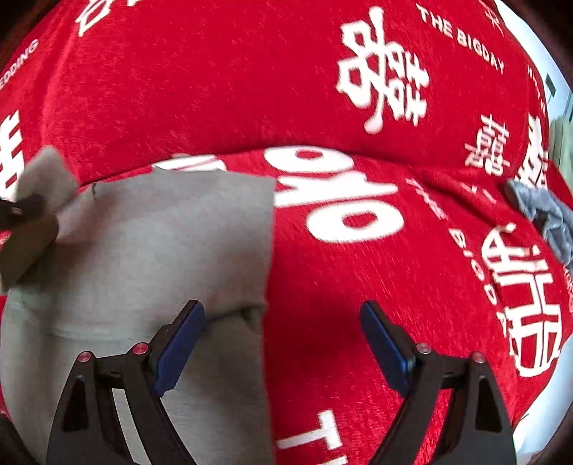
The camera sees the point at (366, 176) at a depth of 11in.
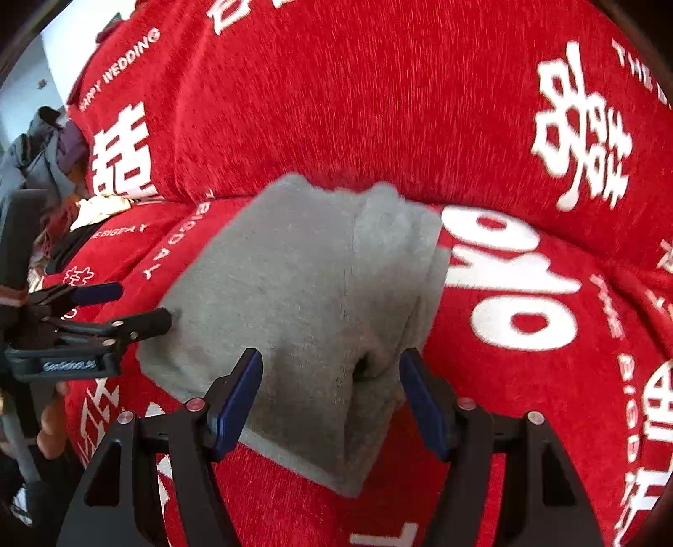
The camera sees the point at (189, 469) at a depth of 2in.
